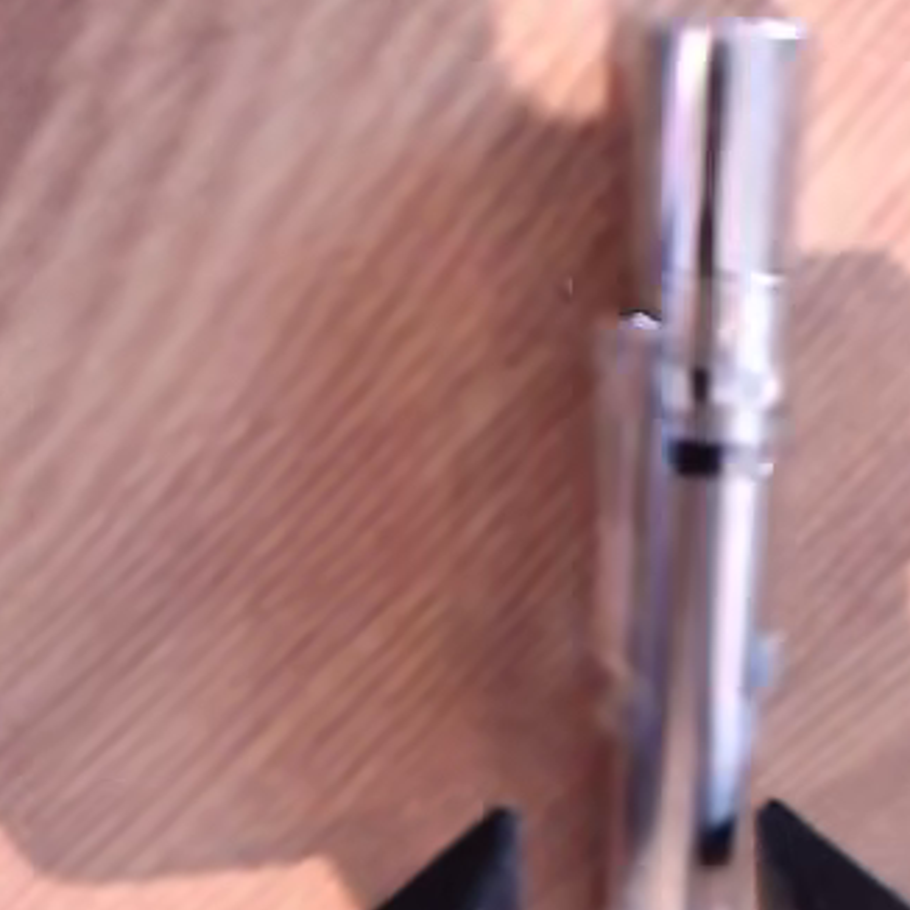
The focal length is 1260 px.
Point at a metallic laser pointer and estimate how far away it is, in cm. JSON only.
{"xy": [713, 85], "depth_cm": 11.6}
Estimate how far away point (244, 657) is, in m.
0.141
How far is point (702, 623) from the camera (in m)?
0.134
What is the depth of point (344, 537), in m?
0.137
